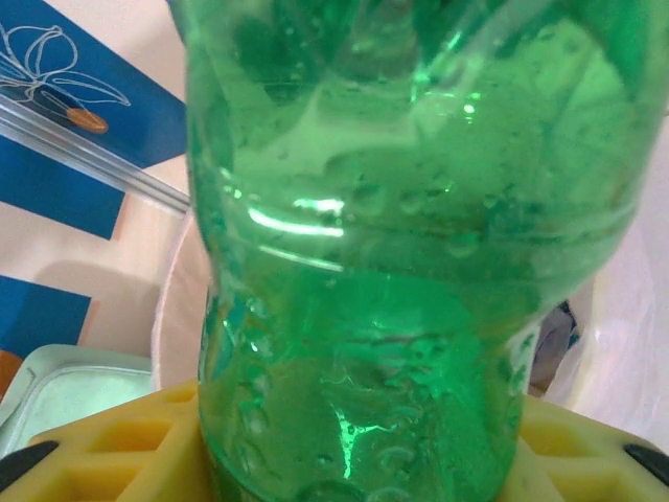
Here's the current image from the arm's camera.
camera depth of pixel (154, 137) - 66.0 cm
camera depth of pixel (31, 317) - 64.1 cm
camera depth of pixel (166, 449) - 6.3 cm
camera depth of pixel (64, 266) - 68.5 cm
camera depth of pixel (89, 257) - 71.9 cm
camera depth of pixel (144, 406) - 7.6 cm
